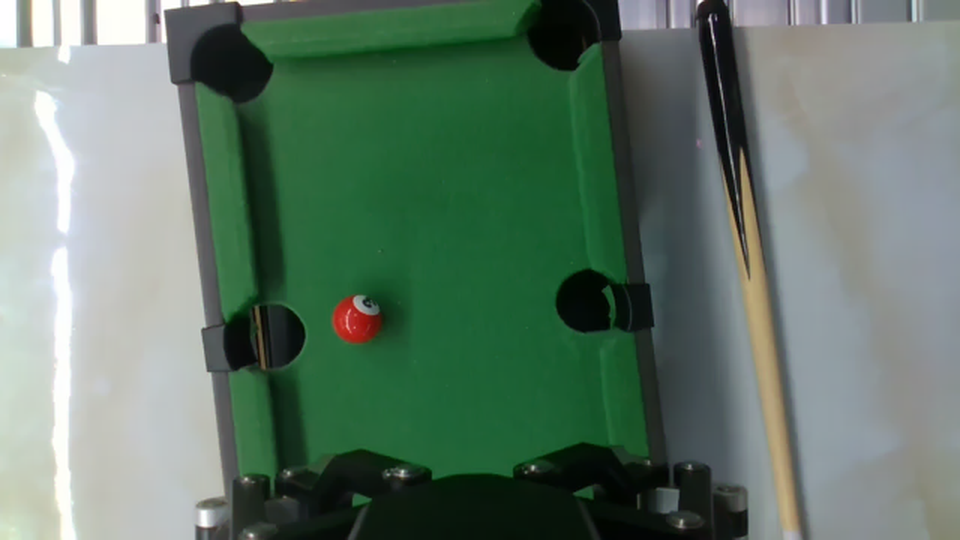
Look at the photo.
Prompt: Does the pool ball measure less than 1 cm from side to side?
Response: no

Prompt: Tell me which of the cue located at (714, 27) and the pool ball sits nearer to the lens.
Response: the pool ball

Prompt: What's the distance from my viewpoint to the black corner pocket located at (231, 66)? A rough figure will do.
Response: around 36 cm

